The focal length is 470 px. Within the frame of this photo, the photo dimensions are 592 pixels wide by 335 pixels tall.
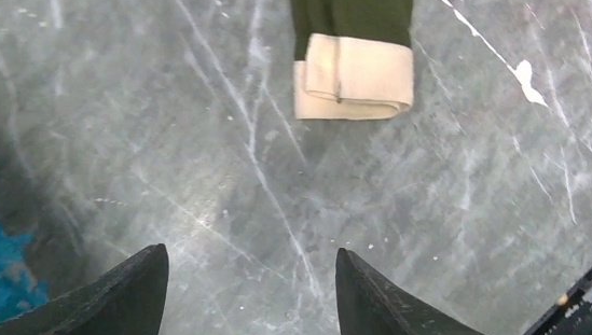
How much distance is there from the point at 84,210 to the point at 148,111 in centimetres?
7.8

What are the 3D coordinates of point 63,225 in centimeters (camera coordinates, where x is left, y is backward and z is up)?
(15.5, -29.8, -3.9)

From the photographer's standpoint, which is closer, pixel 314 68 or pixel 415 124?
pixel 314 68

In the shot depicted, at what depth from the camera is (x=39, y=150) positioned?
0.30 meters

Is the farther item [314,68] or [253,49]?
[253,49]

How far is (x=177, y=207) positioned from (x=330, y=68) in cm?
13.2

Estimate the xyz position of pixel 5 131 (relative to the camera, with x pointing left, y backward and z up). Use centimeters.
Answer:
(19.2, -29.8, 2.4)

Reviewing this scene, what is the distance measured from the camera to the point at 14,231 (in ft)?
0.97

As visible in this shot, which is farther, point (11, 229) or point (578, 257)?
point (578, 257)

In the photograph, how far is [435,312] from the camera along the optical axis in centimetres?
9.5

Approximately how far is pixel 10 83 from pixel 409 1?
0.869 feet

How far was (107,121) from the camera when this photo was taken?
0.30m

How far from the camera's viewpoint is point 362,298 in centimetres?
10.2

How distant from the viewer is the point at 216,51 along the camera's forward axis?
309 mm

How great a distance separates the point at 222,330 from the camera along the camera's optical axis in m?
0.30

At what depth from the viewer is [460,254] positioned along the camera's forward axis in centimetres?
31.6

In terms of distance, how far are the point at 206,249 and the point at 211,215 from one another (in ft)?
0.07

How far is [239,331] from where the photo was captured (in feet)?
0.99

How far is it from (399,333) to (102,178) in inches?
10.46

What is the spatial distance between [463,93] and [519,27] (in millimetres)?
57

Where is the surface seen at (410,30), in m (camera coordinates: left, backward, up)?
(-0.075, -0.319, 0.090)
